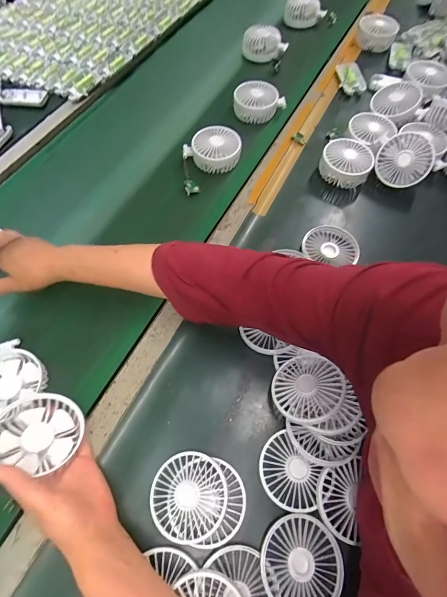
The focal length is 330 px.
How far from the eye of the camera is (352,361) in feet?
0.989

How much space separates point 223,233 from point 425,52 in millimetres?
610

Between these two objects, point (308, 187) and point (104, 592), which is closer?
point (104, 592)

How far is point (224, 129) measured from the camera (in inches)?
23.87

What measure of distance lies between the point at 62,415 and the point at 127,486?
0.364 feet

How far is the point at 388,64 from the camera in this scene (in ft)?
2.467

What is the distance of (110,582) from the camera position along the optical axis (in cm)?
30.3

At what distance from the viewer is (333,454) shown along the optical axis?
398mm

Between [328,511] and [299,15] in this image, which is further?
[299,15]

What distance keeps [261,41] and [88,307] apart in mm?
689

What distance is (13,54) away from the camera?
0.766m

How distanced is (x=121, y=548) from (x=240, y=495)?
0.438ft

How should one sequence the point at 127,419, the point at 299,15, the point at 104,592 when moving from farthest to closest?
the point at 299,15 > the point at 127,419 > the point at 104,592

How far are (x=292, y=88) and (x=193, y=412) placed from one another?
1038mm

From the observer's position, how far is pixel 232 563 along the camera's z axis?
35.8 cm

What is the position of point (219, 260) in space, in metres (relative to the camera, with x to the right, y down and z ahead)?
(-0.005, -0.043, 0.384)

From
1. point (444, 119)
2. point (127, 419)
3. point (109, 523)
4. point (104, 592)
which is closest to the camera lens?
point (104, 592)

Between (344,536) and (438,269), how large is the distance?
303 mm

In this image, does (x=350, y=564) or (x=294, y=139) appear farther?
(x=294, y=139)

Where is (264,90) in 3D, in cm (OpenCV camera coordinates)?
(8.0, -40.4, 64.8)

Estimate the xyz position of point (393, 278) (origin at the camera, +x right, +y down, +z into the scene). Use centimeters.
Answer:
(13.5, -1.6, 26.5)

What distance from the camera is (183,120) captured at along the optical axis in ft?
3.019

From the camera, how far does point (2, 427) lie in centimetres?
36.6
